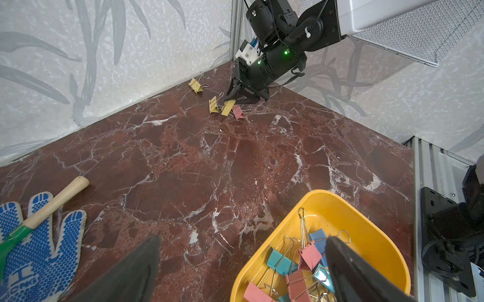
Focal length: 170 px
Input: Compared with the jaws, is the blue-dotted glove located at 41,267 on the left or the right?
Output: Left.
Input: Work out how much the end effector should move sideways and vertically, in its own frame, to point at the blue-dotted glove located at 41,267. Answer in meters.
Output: Left: 0.27 m; down: 0.15 m.
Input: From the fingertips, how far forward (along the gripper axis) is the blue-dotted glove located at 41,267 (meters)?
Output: 0.08 m.
